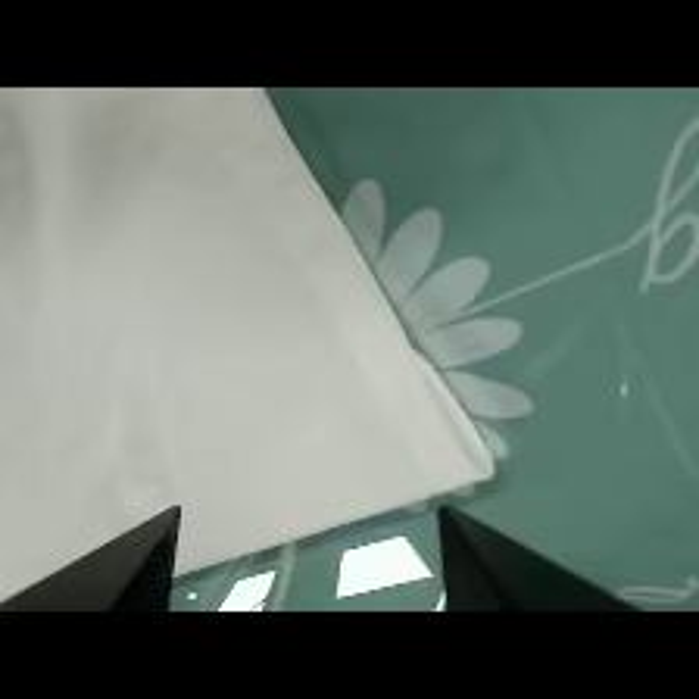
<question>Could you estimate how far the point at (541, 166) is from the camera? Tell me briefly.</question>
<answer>Measured from the camera, the point at (541, 166) is 0.191 m away.</answer>
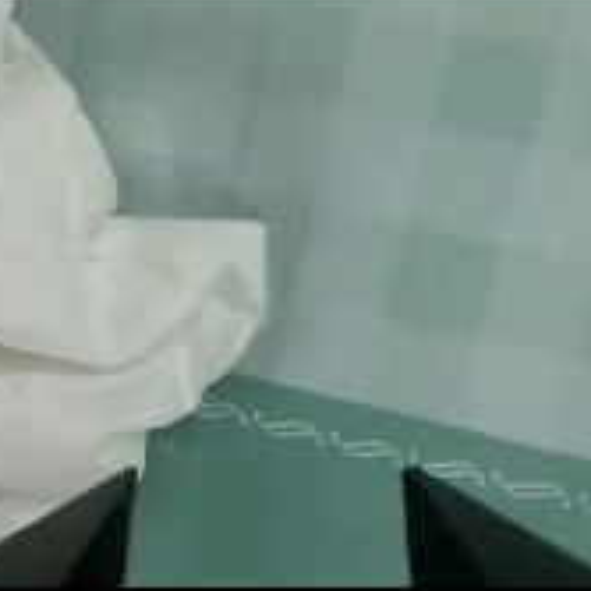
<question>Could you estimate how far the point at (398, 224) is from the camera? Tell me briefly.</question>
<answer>Measured from the camera, the point at (398, 224) is 0.340 m away.</answer>
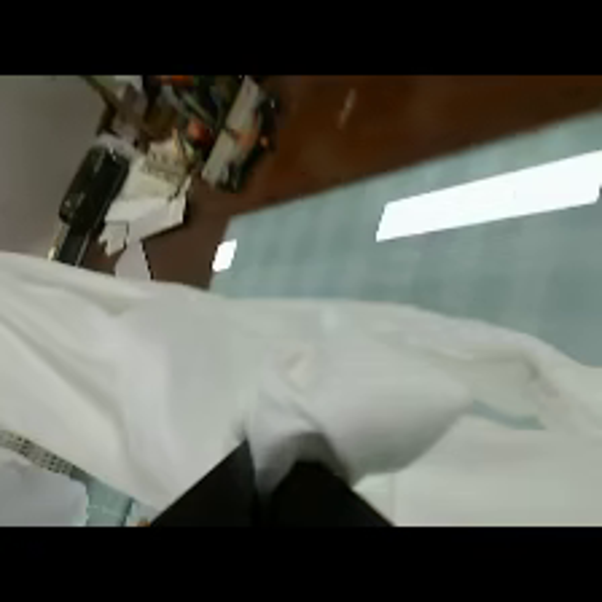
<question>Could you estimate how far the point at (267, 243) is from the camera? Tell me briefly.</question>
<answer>Measured from the camera, the point at (267, 243) is 0.872 m away.</answer>
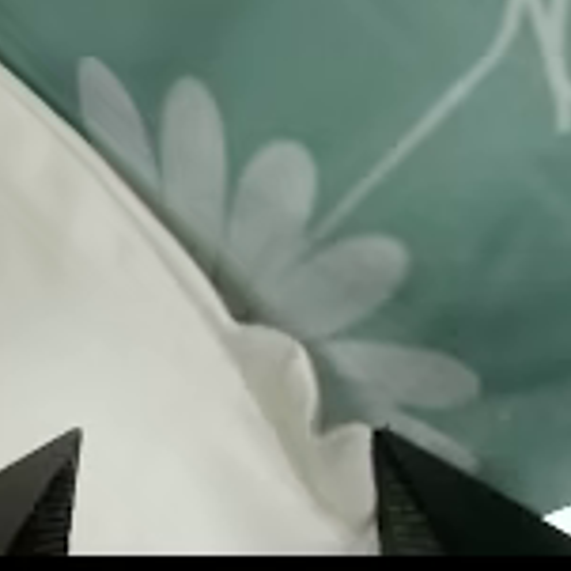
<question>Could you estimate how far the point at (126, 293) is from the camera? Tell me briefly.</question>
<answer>Measured from the camera, the point at (126, 293) is 0.183 m away.</answer>
